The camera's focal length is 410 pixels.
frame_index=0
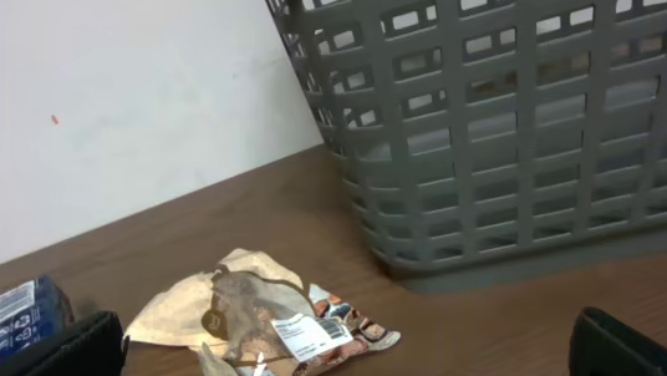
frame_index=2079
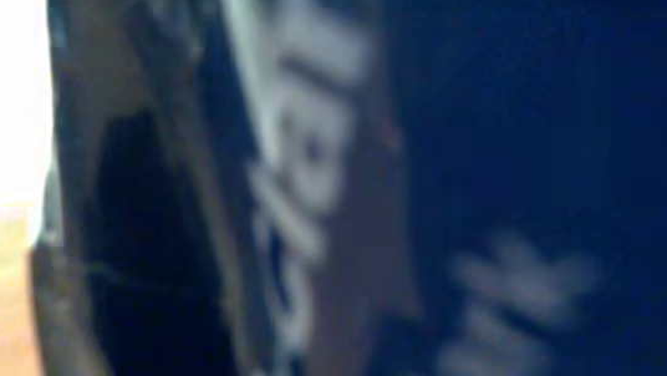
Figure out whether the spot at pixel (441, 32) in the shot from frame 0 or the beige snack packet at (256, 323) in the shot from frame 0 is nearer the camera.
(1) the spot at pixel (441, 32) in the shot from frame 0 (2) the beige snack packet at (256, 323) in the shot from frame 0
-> (1)
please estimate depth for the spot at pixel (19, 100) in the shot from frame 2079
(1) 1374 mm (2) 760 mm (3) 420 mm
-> (3)
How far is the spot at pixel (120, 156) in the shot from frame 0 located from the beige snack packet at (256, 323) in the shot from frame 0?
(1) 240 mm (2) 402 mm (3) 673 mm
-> (2)
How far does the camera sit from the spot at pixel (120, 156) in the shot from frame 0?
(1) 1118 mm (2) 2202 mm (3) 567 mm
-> (3)
